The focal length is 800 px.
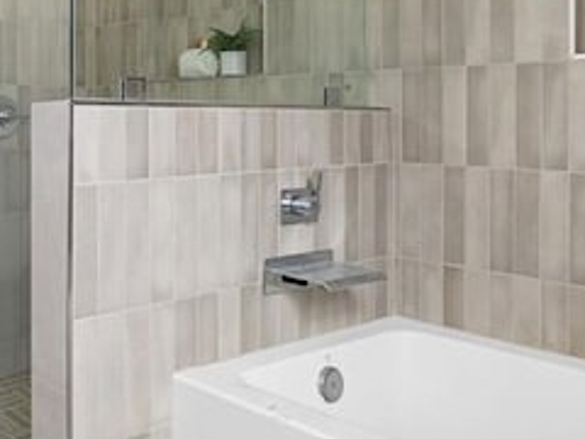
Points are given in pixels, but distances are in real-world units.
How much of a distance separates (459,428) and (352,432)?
710mm

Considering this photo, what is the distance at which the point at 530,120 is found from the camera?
209 centimetres

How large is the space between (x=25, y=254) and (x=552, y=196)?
129 cm

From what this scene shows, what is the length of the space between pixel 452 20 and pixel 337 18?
310 millimetres

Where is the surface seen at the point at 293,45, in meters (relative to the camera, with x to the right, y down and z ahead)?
(0.00, -0.46, 2.08)

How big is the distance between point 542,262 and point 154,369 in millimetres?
1022

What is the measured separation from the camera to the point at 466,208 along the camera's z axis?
2.24m

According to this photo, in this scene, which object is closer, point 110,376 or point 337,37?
point 110,376

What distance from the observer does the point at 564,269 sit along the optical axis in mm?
2083

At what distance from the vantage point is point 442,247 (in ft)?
7.52

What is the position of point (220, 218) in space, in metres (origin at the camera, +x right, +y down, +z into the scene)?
(-0.17, -0.01, 1.82)

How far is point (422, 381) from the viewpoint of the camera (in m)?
2.18

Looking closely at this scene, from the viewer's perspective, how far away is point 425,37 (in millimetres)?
2264

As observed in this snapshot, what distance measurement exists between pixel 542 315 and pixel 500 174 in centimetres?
37

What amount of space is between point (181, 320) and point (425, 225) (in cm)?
86

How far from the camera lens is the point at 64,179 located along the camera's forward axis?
5.10 feet

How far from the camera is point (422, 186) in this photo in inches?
91.2

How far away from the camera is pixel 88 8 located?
1.61m

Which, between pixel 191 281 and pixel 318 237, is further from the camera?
pixel 318 237

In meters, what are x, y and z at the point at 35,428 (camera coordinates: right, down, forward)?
(-0.55, 0.44, 1.69)

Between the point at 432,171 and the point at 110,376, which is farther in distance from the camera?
the point at 432,171
